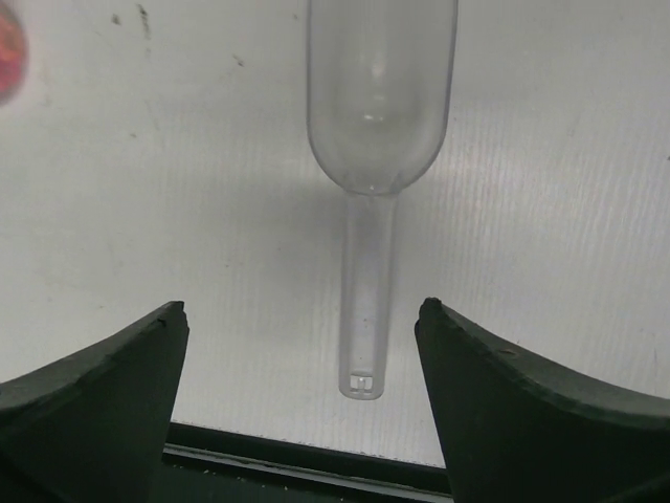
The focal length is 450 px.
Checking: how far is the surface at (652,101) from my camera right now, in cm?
21.6 centimeters.
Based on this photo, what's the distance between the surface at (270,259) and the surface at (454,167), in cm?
10.8 centimeters.
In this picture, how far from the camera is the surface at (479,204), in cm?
23.3 centimeters.
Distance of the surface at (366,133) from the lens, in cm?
23.2 centimeters.
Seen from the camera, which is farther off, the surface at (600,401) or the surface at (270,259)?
The surface at (270,259).
